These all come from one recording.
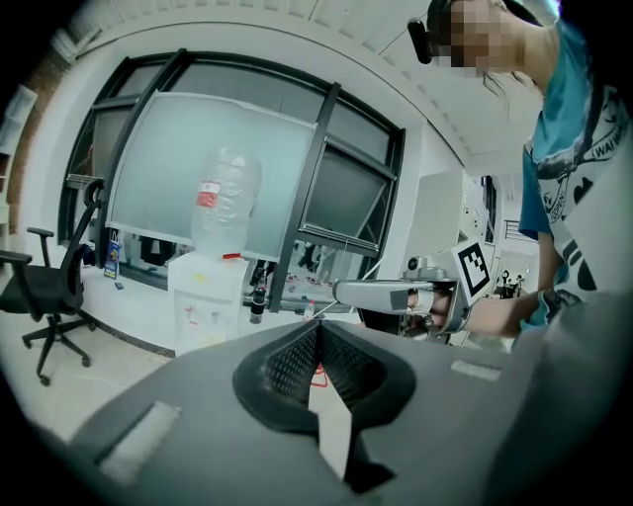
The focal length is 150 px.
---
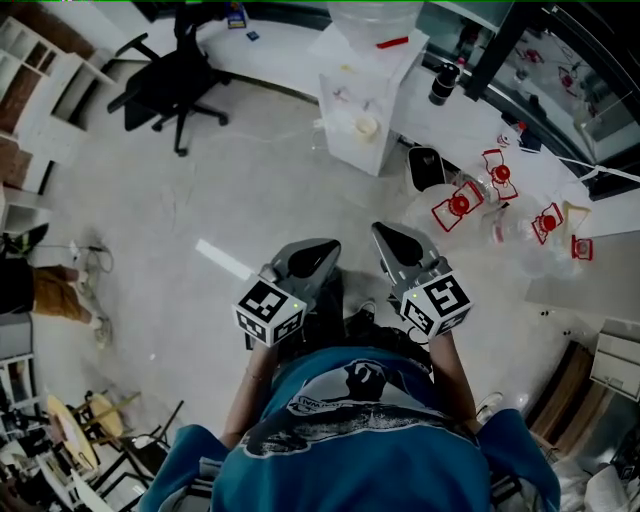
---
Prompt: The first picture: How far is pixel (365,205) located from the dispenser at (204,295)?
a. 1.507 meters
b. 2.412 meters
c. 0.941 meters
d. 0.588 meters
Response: a. 1.507 meters

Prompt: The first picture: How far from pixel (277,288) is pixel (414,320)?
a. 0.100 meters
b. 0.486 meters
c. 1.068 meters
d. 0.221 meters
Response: c. 1.068 meters

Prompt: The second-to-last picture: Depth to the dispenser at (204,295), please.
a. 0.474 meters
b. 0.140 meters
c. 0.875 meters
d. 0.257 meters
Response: a. 0.474 meters

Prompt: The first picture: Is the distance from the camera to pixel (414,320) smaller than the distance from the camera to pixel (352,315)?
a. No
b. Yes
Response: b. Yes

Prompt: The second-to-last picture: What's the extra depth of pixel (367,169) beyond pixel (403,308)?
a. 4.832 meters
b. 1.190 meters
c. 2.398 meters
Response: b. 1.190 meters

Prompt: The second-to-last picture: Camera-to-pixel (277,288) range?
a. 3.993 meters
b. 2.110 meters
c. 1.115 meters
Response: c. 1.115 meters

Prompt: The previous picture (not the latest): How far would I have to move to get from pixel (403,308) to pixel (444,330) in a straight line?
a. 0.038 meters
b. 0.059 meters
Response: b. 0.059 meters

